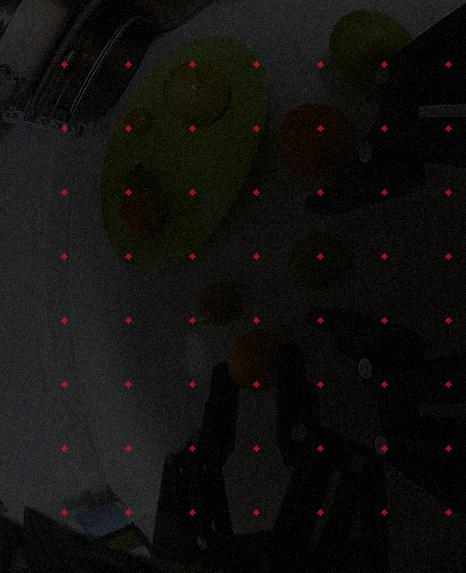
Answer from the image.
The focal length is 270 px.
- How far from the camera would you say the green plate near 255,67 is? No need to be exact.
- About 5 inches.
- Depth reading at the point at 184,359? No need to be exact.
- About 9 inches.
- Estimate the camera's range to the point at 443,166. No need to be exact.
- About 4 inches.
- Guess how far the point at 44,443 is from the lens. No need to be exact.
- About 14 inches.
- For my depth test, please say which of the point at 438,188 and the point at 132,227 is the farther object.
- The point at 132,227.
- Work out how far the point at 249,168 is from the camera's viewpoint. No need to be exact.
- About 6 inches.
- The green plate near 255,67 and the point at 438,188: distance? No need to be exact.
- About 5 inches.
